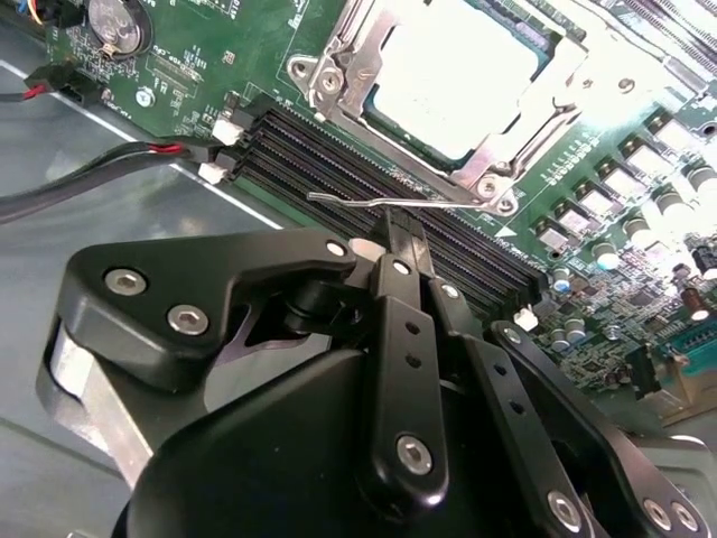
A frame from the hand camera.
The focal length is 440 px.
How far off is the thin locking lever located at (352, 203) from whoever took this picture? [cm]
approx. 19 cm
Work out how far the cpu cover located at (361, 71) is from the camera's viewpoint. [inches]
approx. 6 in
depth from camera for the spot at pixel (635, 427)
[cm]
approx. 20 cm
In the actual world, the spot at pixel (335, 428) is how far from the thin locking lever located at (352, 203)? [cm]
approx. 13 cm
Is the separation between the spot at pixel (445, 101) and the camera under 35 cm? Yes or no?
yes
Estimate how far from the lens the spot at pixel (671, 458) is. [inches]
approx. 7 in
